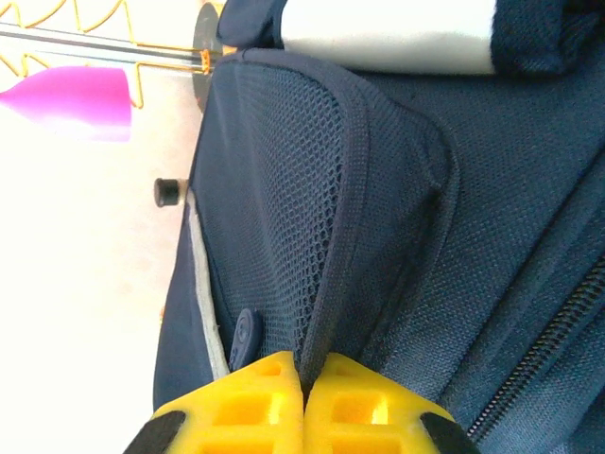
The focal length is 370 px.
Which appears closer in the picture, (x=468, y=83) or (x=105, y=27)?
(x=468, y=83)

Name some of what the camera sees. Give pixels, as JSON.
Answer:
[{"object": "dark snap", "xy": [248, 336]}, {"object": "zipper", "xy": [541, 362]}]

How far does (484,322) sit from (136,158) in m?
0.659

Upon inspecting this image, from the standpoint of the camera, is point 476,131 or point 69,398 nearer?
point 476,131

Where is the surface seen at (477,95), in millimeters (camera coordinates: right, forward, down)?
(56, 119, -43)

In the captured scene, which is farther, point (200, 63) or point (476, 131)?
point (200, 63)

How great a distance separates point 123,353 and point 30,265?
0.194 m

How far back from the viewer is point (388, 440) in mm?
63

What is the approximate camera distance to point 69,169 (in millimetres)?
598

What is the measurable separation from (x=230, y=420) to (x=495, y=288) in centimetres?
8.3

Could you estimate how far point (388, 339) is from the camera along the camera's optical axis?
0.109m

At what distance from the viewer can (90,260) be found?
0.595 m

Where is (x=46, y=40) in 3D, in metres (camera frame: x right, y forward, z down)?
(-0.301, 0.435, -0.224)

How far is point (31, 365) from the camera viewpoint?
538mm

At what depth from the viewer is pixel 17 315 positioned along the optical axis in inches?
21.22

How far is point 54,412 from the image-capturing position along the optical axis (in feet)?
1.781

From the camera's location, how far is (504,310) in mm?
111

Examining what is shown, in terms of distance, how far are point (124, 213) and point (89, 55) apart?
255mm
